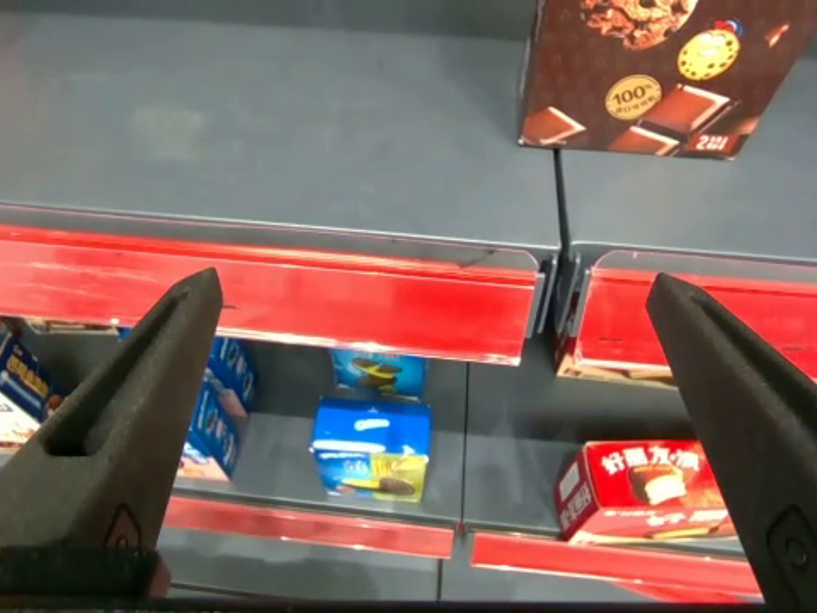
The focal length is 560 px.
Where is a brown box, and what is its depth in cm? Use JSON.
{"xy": [657, 74], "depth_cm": 19.7}
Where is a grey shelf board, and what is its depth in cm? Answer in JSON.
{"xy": [290, 113], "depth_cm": 24.6}
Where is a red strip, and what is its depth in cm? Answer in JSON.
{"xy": [698, 572], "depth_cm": 51.7}
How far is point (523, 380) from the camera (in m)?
0.609
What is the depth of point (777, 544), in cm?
8.2
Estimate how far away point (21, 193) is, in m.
0.220
